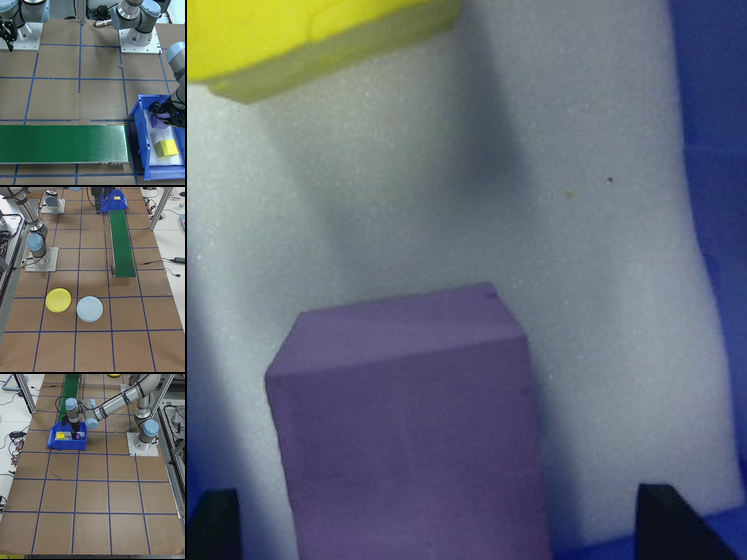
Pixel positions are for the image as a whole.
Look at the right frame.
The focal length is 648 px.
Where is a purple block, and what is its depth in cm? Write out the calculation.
Position in the image: (409, 458)
Edges: (284, 470), (539, 434)
Size in the image = sqrt((539 - 284)**2 + (470 - 434)**2) = 258 px
Actual size ~ 5.9 cm
Distance from the camera = focal length * actual size / size in the image = 648 * 5.9 / 258 = 14.8 cm
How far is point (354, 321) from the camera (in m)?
0.180
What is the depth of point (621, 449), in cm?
21.0
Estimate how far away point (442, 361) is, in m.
0.144
